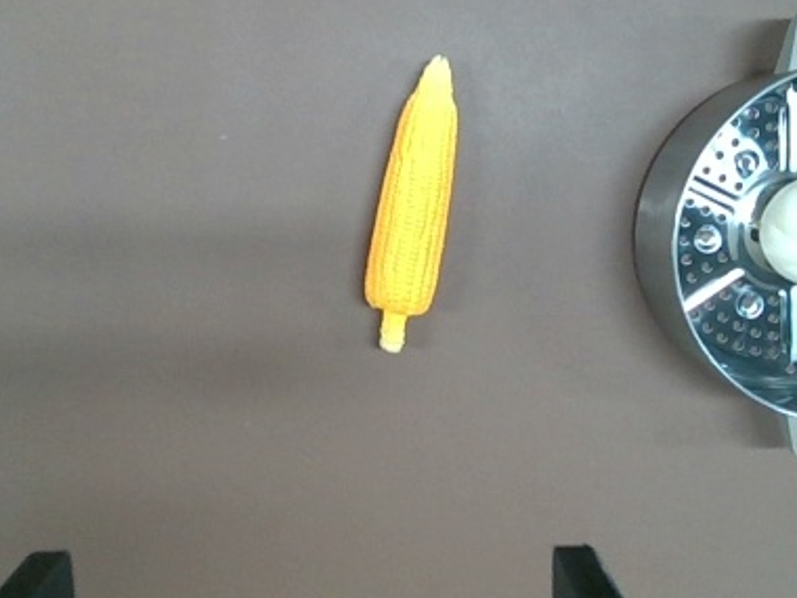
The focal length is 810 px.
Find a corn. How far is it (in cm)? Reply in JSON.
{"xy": [410, 221], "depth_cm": 55.6}
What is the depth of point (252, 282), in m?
0.606
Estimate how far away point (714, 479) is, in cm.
62.7
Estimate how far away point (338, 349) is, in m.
0.613
